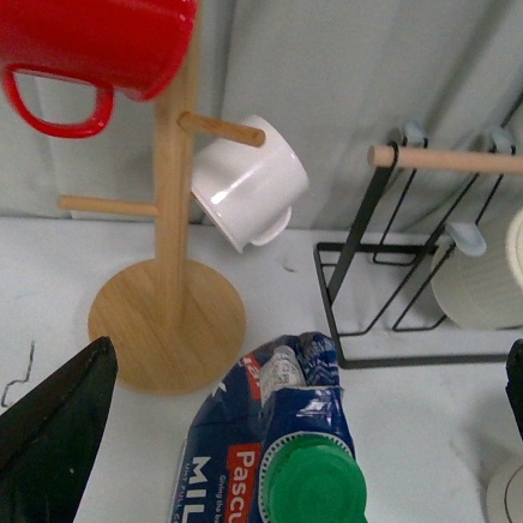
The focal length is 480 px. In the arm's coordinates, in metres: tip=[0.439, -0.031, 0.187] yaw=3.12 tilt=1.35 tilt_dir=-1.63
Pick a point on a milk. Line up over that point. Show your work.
Milk: at (276, 452)
Where the gripper would land: (249, 463)
Error right in the picture ≈ 0.007 m
Error up in the picture ≈ 0.001 m
Picture right, in the arm's axes = (cos(yaw), sin(yaw)) = (cos(3.12), sin(3.12)) = (-1.000, 0.022)
Picture up, in the arm's axes = (-sin(yaw), cos(yaw)) = (-0.022, -1.000)
Move = error right × picture right + error up × picture up = 0.007 × (-1.000, 0.022) + 0.001 × (-0.022, -1.000) = (-0.007, -0.001) m
Target = tip + move = (0.439, -0.031) + (-0.007, -0.001) = (0.432, -0.032) m
Length of the move = √((-0.007)² + (-0.001)²) = 0.007 m
Lined up before the move (within 0.02 m)? 0.007 < 0.02, so yes
